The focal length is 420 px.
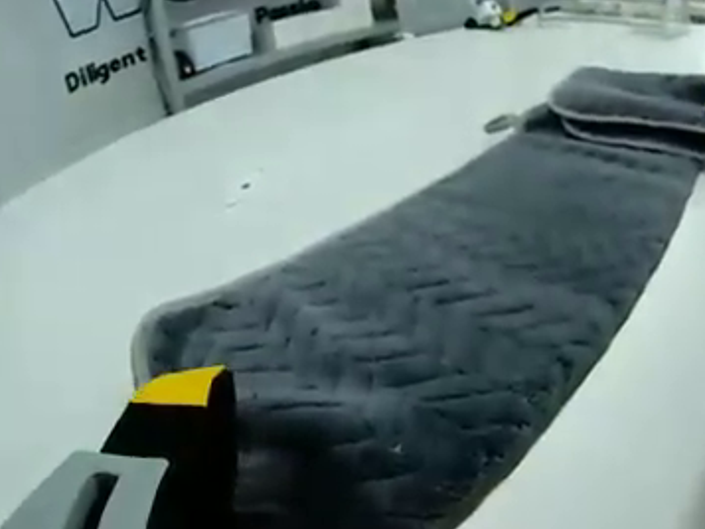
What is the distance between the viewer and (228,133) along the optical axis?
1.988 feet

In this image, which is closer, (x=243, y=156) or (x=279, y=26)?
(x=243, y=156)

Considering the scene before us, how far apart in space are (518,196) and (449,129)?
172mm

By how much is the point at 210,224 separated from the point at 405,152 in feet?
0.635

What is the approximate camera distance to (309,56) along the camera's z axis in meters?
2.566

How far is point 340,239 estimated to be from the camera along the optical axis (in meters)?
0.280

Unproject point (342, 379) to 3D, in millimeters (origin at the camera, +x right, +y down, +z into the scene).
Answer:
(-6, 51, 182)

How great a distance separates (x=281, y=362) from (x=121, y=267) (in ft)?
0.721

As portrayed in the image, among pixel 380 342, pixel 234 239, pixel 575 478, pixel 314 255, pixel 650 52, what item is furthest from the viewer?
pixel 650 52

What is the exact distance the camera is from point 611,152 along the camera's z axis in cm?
28.8

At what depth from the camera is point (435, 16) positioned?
6.726 ft

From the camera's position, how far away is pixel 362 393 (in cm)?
17.3

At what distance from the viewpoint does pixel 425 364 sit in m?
0.178

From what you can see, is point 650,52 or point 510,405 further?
point 650,52

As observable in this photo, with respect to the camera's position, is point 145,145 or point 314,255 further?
point 145,145

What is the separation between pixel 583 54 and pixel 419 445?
0.777 metres

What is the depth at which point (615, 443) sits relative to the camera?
126 mm

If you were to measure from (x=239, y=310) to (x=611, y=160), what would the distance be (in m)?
0.294

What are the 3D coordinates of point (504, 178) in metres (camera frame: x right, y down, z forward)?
(0.114, -0.064, 0.296)

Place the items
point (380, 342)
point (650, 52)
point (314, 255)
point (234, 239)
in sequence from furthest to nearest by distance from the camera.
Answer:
point (650, 52), point (234, 239), point (314, 255), point (380, 342)

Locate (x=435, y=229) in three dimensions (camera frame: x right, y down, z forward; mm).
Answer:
(53, -22, 264)

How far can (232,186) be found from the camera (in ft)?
1.356

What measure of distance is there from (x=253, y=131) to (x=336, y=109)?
0.125 m
